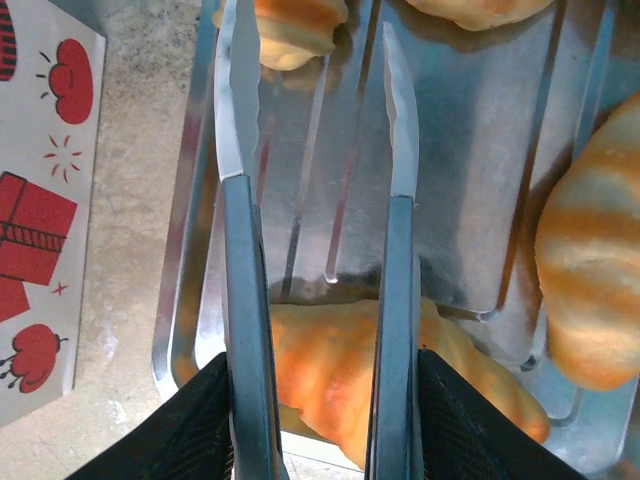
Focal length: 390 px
**If the robot visits the croissant at column 335, row 376 first and then the striped roll at column 590, row 290, which way does it travel between them, right or left?**
right

**Splitting the picture with one vertical line so the striped roll at column 590, row 290 and the croissant at column 335, row 376 land on different sides, which side gets the croissant at column 335, row 376: left or right?**
left

